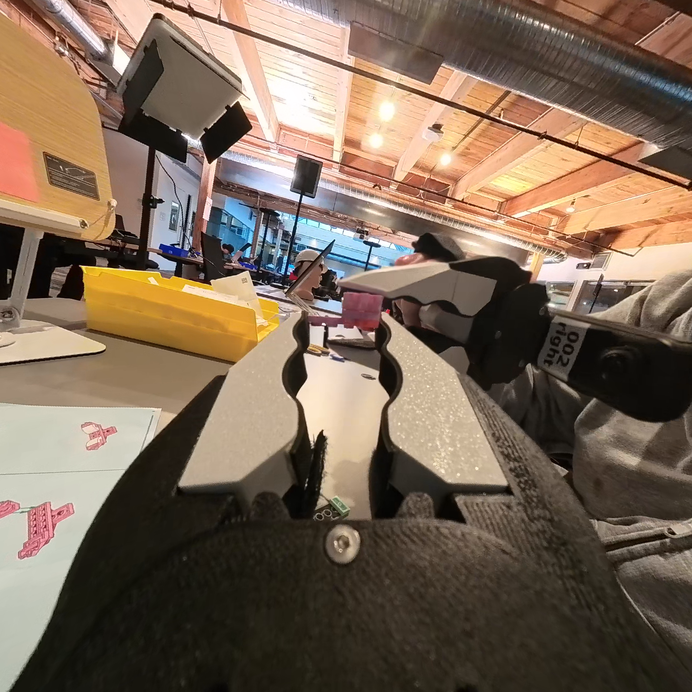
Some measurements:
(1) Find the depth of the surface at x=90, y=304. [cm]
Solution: 47.5
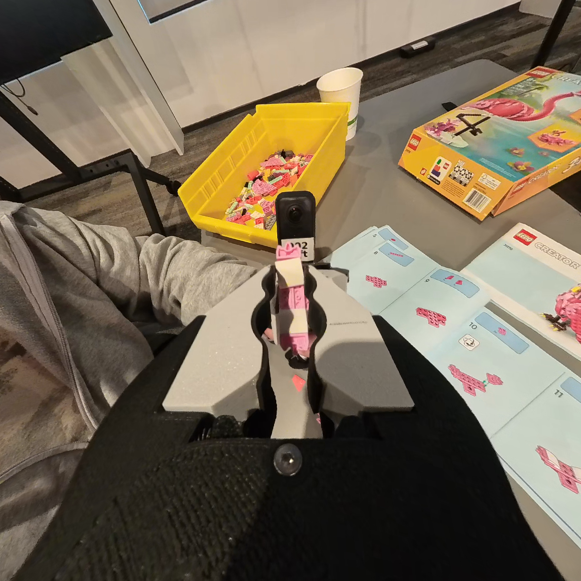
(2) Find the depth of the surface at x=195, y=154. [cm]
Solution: 225.7
